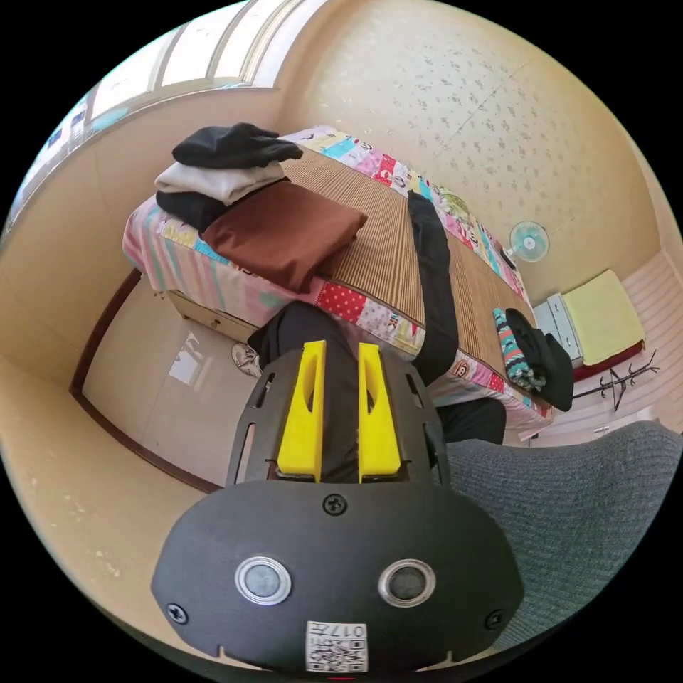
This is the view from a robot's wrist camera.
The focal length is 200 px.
- more remote of pixel 449,203 and pixel 434,383: Pixel 449,203.
- distance from camera to pixel 517,286: 1.306m.
- real distance pixel 272,222 to pixel 517,286: 1.920m.
- range to pixel 272,222: 0.433m.
- Euclidean pixel 454,184–pixel 470,248: 0.850m.
